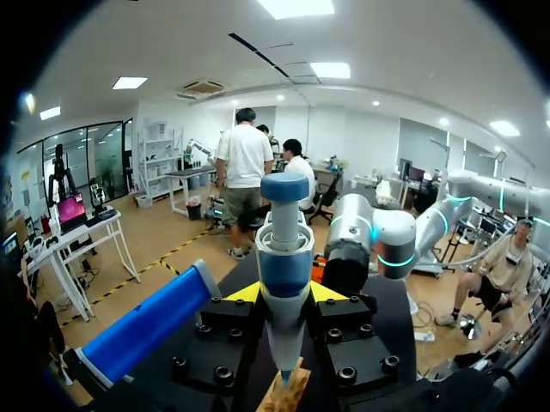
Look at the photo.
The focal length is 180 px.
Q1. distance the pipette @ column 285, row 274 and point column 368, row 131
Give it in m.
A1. 5.33

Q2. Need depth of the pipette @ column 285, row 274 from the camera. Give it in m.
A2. 0.08

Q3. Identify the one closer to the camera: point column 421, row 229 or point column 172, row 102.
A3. point column 421, row 229

